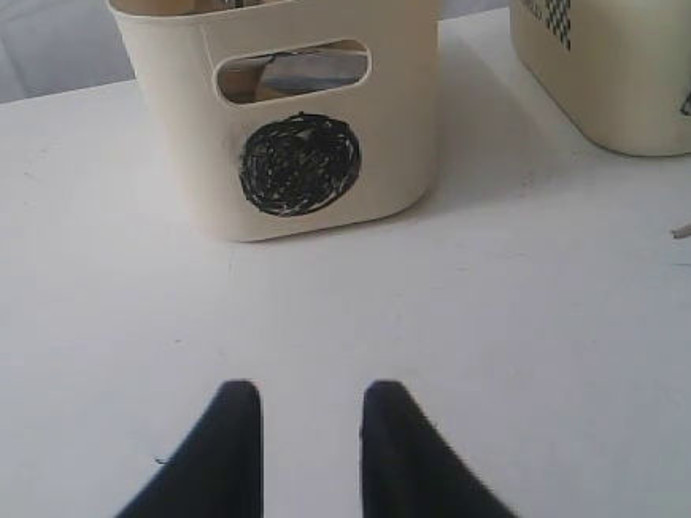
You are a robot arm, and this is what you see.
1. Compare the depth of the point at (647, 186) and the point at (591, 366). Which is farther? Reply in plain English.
It would be the point at (647, 186).
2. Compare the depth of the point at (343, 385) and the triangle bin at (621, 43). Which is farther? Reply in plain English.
It would be the triangle bin at (621, 43).
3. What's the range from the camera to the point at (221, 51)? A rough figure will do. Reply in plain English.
About 40 cm.
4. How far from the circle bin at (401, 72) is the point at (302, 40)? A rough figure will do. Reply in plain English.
Roughly 6 cm in a straight line.
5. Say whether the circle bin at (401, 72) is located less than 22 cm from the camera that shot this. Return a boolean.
false
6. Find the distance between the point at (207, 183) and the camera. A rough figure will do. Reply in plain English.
About 46 cm.
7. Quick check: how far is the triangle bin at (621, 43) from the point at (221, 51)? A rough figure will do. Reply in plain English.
I'd say 24 cm.
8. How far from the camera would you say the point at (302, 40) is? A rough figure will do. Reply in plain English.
I'd estimate 41 cm.
